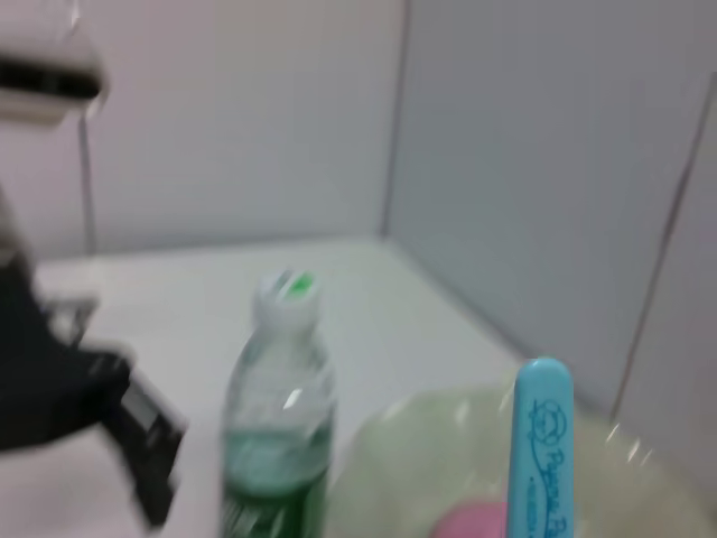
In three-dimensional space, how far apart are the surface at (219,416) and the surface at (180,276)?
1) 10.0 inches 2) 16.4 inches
1
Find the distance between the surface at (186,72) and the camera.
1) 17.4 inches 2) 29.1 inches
2
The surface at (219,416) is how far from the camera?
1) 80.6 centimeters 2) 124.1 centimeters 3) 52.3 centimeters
3
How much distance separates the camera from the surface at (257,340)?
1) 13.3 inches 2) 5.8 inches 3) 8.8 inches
1
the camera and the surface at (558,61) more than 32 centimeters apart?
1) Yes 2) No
1
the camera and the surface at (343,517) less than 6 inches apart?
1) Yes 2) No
2
